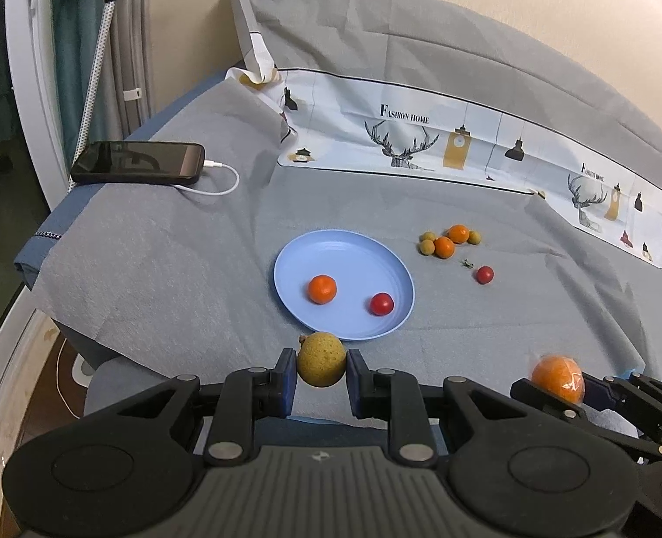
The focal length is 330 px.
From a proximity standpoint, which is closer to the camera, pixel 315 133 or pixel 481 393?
pixel 481 393

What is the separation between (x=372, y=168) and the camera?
2.314 ft

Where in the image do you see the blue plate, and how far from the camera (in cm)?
(288,265), 45.5 cm

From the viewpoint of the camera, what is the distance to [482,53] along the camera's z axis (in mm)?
591

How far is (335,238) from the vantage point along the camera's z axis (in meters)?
0.508

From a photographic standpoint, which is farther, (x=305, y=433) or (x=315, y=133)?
(x=315, y=133)

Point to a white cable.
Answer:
[237, 179]

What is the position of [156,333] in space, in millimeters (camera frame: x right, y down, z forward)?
(-150, 54, 246)

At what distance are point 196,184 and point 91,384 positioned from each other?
0.818 feet

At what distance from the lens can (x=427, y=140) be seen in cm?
74.2

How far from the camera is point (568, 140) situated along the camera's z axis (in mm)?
667

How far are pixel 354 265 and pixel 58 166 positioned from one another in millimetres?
1010

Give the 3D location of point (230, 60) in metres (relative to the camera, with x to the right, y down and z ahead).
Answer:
(-0.301, -0.638, 0.807)

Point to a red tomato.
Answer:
(382, 303)

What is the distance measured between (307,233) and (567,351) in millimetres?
491

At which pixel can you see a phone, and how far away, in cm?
[140, 163], 31.1 cm

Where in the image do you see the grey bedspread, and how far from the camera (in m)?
(157, 265), 0.273 m

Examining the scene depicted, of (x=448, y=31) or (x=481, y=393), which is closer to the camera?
(x=481, y=393)

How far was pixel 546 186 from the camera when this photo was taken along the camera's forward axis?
768 mm

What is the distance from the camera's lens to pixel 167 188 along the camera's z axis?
31.9 cm

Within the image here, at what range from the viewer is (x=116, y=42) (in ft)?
1.801

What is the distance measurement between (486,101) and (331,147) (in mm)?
409

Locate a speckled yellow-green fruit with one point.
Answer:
(322, 365)
